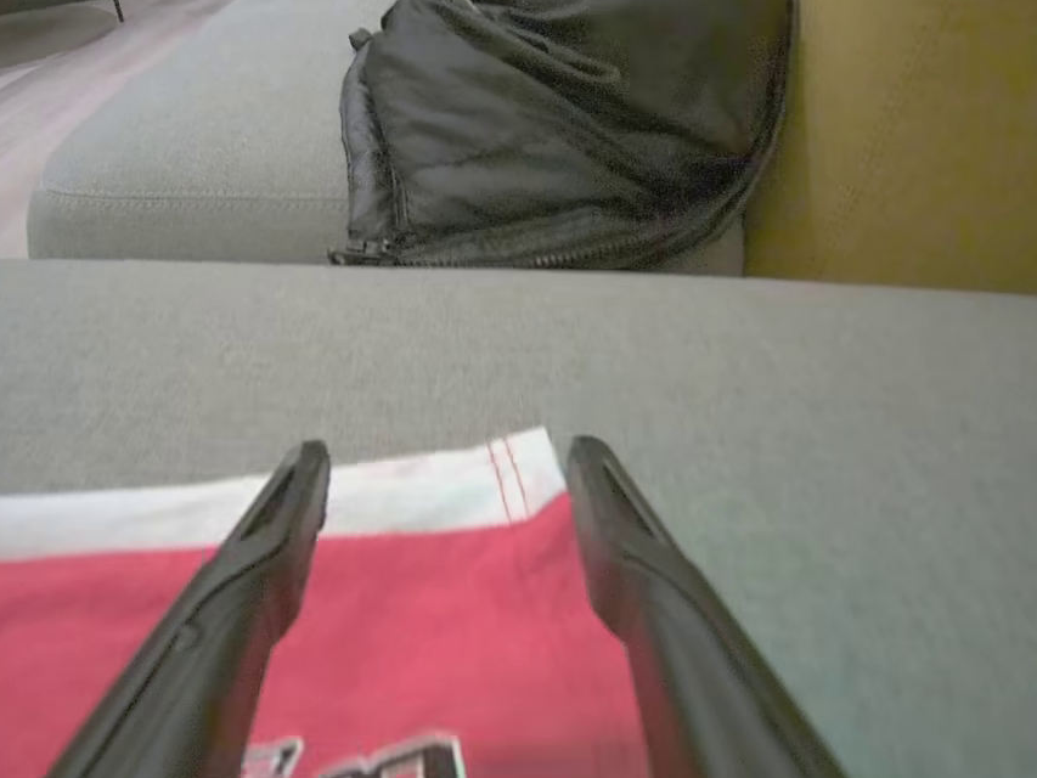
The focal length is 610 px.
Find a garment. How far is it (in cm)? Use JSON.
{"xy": [567, 86], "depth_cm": 36.2}
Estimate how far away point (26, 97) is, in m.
1.506
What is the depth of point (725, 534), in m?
0.167
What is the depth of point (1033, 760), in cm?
12.4
